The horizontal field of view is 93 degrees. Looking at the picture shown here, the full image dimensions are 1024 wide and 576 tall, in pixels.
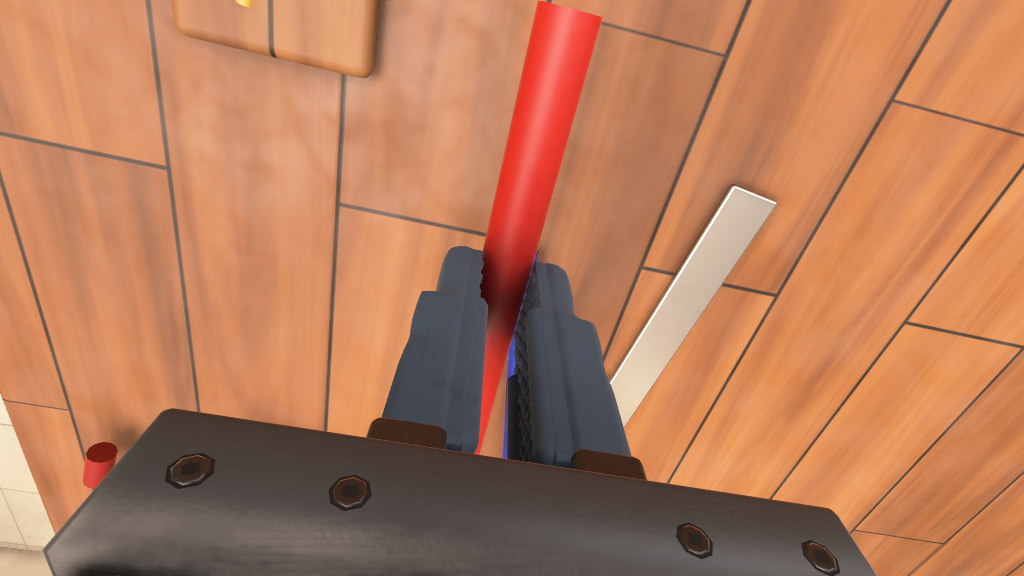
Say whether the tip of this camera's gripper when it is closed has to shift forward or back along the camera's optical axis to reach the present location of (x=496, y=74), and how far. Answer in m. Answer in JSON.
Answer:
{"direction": "forward", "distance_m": 0.087}

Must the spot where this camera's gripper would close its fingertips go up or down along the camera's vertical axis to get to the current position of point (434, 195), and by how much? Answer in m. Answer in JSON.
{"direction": "up", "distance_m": 0.053}

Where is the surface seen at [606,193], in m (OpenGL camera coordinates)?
(0.052, 0.052, -0.271)

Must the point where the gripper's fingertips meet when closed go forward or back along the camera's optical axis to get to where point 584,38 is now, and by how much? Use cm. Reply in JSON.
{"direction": "back", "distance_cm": 4.1}

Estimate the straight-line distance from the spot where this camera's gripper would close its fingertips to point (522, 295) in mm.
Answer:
8

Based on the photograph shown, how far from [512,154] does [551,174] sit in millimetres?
12

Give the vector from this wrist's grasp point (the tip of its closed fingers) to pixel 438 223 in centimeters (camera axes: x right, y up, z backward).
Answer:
(-3.8, 3.9, -12.7)

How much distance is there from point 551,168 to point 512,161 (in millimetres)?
10

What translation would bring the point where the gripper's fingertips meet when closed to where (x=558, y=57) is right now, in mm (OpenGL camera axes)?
(15, 56, 39)

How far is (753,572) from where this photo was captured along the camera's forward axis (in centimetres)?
6.0

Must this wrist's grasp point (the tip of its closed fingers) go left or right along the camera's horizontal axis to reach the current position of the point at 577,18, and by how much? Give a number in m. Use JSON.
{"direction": "right", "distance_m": 0.019}

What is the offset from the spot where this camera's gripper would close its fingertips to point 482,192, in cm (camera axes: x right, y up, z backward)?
(-1.2, 5.5, -11.8)

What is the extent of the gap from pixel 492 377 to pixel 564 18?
0.11 m

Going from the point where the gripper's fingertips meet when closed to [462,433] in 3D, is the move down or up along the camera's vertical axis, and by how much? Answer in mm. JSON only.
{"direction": "down", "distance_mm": 23}

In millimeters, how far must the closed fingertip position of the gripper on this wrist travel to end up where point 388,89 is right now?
148

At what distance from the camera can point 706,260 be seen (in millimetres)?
287

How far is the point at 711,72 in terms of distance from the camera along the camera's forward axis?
24.1cm

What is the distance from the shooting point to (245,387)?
342mm

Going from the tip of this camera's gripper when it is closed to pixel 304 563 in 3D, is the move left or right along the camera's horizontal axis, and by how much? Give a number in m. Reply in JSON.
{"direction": "left", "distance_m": 0.017}

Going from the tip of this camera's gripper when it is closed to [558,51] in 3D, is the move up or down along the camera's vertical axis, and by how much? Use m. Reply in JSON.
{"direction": "up", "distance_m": 0.057}
